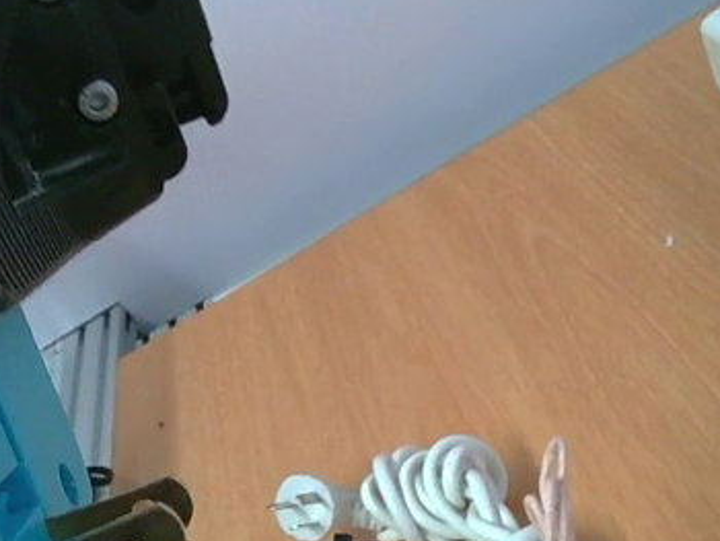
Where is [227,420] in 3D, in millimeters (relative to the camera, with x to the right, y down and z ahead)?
(-91, 103, 548)

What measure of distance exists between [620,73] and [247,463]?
391 mm

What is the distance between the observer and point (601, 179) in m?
0.544

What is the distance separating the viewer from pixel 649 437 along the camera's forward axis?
390 millimetres

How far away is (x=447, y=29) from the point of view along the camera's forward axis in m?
0.671

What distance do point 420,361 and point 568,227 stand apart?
12.6 cm

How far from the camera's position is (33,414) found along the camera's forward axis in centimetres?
9.7

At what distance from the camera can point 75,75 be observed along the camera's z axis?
0.429 ft

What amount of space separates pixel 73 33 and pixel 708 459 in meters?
0.335

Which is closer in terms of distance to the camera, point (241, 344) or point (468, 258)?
point (468, 258)

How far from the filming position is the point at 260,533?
45.7 centimetres

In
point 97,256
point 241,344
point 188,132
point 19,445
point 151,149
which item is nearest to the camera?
point 19,445

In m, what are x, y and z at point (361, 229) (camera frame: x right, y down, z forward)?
(0.000, -0.032, 0.641)

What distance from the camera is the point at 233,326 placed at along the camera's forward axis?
0.629 m

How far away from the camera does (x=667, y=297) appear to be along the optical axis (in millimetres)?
447

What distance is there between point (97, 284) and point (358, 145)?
272 mm

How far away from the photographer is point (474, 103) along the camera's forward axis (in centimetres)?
70.8

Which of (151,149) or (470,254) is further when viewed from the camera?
(470,254)

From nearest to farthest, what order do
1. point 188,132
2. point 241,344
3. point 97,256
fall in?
point 241,344 → point 188,132 → point 97,256

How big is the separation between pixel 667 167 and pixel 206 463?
0.346 metres

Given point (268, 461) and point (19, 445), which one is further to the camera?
point (268, 461)

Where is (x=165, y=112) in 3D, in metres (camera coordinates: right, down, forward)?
(-0.037, -0.030, 0.151)

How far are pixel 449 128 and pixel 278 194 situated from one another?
15.8 centimetres
